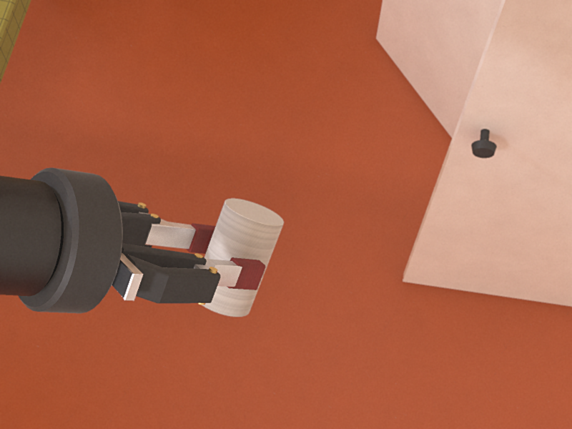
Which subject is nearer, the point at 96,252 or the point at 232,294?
the point at 96,252

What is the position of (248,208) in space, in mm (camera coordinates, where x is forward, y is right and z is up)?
(546, -21, 3)

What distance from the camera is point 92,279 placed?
456 mm

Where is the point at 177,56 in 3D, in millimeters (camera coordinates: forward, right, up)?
(1709, -191, 278)

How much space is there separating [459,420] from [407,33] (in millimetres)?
627

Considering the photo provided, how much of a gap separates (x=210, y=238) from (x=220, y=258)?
0.082 ft

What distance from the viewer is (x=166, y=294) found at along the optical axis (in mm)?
471

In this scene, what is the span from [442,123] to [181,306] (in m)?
0.54

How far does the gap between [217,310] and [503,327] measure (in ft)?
3.46

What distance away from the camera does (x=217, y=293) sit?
1.771ft

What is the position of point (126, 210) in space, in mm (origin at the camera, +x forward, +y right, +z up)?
(539, -89, 2)

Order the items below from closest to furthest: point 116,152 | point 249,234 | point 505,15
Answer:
point 249,234 → point 505,15 → point 116,152

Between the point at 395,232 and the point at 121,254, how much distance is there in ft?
3.76

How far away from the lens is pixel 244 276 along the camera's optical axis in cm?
52.5

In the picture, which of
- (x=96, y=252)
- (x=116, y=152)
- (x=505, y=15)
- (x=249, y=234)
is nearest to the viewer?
(x=96, y=252)

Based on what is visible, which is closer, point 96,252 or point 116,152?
point 96,252

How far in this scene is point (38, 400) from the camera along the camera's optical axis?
146.3 cm

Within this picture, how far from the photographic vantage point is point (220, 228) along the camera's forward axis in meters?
0.54

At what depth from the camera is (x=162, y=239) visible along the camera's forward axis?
54.1 centimetres

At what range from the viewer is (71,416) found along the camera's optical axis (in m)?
1.45

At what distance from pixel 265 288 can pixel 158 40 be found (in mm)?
503

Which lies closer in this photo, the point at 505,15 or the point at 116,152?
the point at 505,15

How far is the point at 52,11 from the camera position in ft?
5.72
